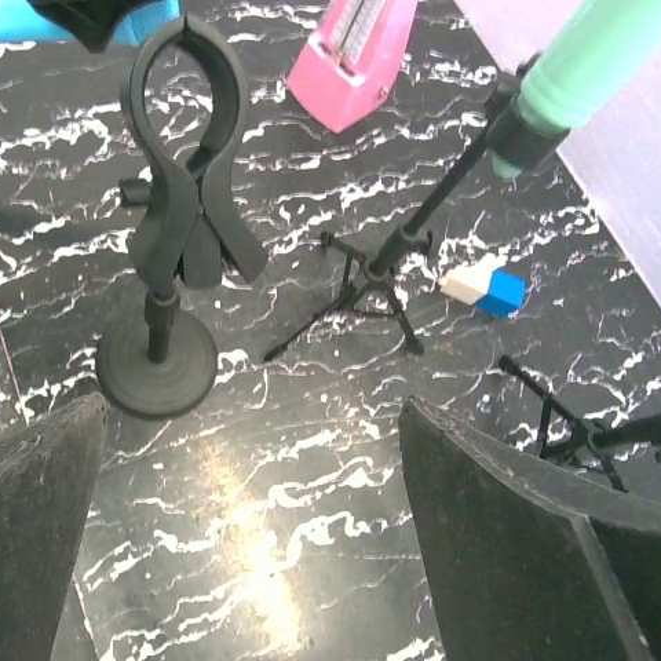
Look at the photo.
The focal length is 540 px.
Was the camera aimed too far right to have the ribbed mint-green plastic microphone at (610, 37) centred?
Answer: No.
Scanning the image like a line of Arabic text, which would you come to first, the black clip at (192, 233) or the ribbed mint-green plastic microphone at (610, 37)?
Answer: The ribbed mint-green plastic microphone.
